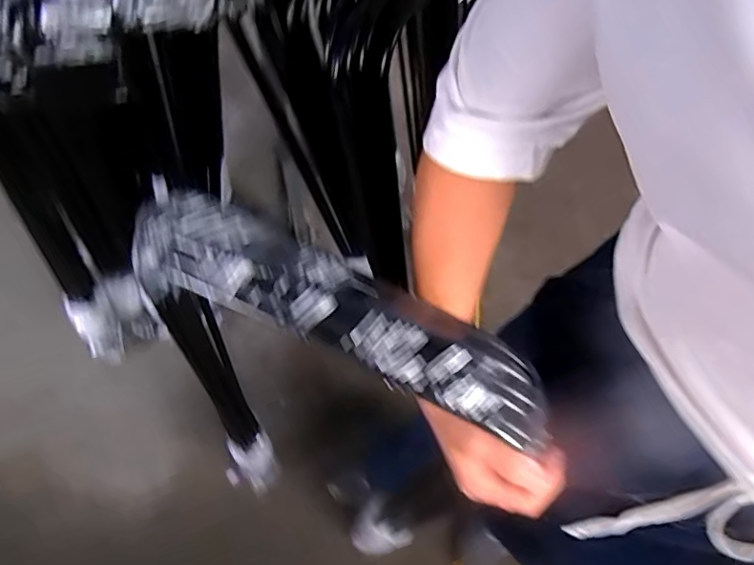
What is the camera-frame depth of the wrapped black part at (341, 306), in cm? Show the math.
Edge pixels: (134, 230), (545, 398)
Actual span across the view: about 31.0 cm
Span in the image = sqrt((545 - 134)^2 + (398 - 230)^2) = 444 px
Focal length: about 540 px
Distance = focal length * actual span / span in the image = 540 * 31.0 / 444 = 37.7 cm
